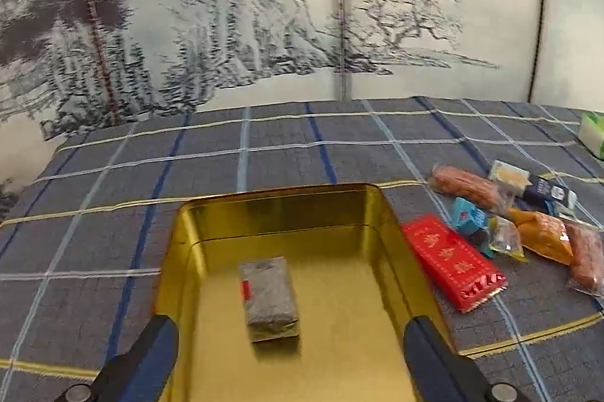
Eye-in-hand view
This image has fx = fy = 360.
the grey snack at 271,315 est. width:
3.5 cm
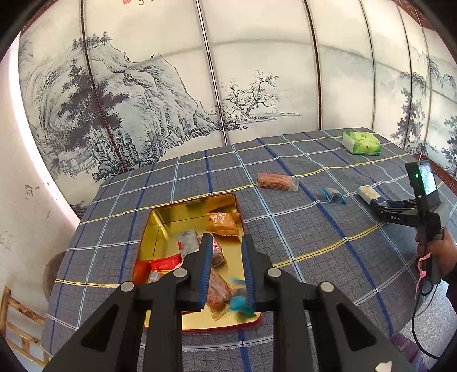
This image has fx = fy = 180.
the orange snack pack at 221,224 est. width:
4.0 cm
